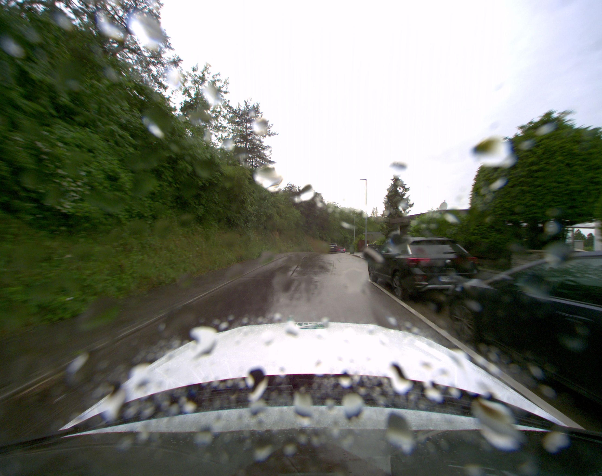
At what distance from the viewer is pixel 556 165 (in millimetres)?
6185

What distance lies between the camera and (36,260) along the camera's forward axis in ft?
13.2

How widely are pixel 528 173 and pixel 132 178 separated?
11.4m

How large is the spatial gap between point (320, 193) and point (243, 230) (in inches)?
1629

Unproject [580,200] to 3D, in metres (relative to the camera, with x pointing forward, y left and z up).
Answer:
(5.37, -6.57, 0.84)

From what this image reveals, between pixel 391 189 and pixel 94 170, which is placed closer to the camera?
pixel 94 170

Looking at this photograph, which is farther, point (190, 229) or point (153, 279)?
point (190, 229)

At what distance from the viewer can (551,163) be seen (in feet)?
18.6

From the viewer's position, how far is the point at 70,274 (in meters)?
4.52

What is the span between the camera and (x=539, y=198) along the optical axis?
5.66 meters

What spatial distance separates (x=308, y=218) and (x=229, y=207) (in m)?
43.9

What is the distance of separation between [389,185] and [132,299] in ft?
70.1

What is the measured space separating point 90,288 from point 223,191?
9.33 meters

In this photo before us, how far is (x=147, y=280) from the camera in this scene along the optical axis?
6.32 metres

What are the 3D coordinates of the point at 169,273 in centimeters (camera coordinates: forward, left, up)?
(726, 438, -118)

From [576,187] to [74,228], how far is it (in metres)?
11.9

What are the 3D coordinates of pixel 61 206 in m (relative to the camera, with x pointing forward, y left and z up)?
(4.69, 5.08, 0.61)

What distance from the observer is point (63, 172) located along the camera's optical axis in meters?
4.79

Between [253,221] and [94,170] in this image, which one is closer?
[94,170]

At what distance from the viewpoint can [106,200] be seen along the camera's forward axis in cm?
573

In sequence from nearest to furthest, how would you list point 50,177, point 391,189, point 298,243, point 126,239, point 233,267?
point 50,177, point 126,239, point 233,267, point 391,189, point 298,243

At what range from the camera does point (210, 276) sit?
8809 mm

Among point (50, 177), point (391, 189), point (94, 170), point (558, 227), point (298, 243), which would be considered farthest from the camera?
point (298, 243)
